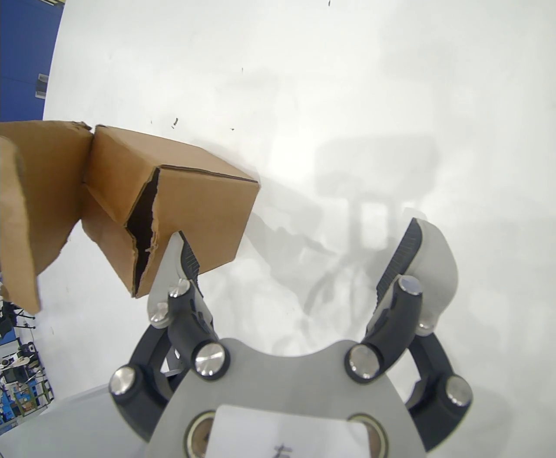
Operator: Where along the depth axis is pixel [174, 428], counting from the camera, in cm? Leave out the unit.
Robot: 4.3
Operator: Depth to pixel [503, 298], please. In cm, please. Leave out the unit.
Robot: 10.6
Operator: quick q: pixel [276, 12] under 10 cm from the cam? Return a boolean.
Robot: false
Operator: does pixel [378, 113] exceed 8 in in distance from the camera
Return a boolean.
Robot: false
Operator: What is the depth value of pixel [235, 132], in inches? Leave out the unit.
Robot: 6.7
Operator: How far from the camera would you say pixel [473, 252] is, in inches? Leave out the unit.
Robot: 4.3
